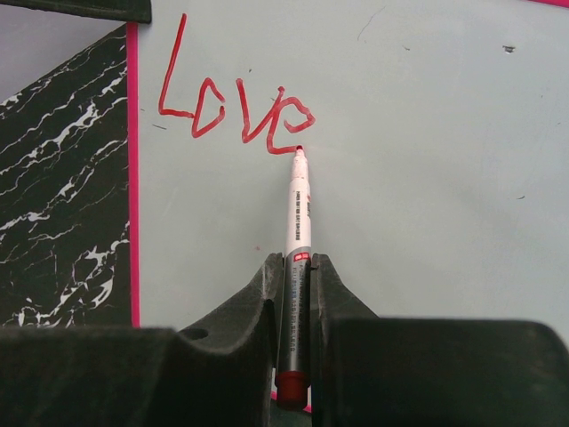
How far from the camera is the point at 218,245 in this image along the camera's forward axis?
9.68 inches

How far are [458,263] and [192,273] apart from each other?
0.547 feet

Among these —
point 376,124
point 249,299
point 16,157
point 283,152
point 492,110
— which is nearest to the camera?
point 249,299

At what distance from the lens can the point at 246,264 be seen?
244mm

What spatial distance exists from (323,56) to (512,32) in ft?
0.27

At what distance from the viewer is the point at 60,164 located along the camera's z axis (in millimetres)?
428

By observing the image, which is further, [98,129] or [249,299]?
[98,129]

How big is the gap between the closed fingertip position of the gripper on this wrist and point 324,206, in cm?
7.0

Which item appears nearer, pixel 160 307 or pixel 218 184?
pixel 218 184

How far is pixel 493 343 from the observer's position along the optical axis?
0.103 feet

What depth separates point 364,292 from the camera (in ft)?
0.74

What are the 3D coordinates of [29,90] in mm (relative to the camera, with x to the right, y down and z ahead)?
(-302, -147, 485)

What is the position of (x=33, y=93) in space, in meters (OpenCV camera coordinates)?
(-0.295, -0.141, 0.481)

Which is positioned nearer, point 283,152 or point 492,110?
point 492,110

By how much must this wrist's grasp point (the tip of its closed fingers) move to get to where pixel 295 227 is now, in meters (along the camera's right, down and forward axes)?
(-0.001, -0.014, 0.006)

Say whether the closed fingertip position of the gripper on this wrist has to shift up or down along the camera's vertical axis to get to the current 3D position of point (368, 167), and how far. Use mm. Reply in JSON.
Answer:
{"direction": "up", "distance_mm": 43}

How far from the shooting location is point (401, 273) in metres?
0.21

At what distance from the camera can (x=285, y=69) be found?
0.633 ft

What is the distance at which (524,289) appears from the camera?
19.2 cm

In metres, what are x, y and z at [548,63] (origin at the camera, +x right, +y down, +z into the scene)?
(0.112, -0.063, 0.153)

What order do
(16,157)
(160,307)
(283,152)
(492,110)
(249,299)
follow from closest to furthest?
(249,299), (492,110), (283,152), (160,307), (16,157)

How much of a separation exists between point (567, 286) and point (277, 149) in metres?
0.17

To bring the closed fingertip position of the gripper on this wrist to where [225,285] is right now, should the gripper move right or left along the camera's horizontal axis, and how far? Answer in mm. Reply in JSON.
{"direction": "left", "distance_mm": 44}

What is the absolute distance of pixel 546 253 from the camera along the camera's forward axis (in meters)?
0.18

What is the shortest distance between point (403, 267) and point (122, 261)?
0.27 m

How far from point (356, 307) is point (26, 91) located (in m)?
0.54

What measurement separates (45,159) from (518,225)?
45.1 cm
